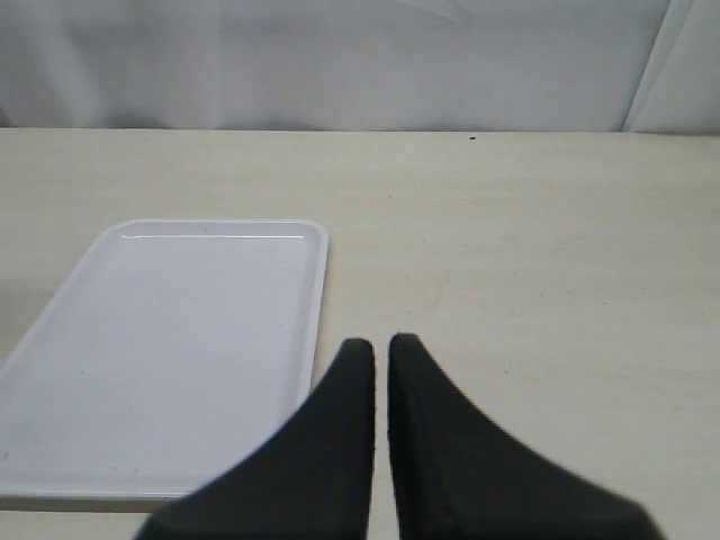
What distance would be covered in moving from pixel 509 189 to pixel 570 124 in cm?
17.7

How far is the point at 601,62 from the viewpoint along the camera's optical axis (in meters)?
0.636

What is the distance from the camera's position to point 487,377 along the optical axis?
1.202ft

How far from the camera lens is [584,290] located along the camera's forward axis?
44.1cm

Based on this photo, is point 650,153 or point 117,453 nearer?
point 117,453

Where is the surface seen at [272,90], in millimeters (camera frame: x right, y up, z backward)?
(-106, 195, -689)

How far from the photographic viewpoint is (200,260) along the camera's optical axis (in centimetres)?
48.3

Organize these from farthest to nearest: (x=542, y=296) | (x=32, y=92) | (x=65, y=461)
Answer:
(x=32, y=92) → (x=542, y=296) → (x=65, y=461)

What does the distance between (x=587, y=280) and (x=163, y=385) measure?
33.2 cm

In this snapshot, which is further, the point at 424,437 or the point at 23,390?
the point at 23,390

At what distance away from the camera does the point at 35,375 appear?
374mm

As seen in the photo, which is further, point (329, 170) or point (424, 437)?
point (329, 170)

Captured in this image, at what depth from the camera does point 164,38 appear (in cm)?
65.8

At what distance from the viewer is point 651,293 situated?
44.1 cm

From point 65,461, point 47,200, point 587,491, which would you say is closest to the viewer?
point 587,491

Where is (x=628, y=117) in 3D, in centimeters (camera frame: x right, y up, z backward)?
(32.6, 15.8, -67.5)

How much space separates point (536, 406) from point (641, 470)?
64mm

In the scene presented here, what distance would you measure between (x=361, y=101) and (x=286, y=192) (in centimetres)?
18.7

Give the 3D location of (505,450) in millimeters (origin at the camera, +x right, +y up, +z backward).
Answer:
(19, -26, -71)

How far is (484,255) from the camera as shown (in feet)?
1.576

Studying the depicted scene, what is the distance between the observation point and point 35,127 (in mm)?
743

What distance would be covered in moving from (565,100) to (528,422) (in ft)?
1.510

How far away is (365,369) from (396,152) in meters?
0.579
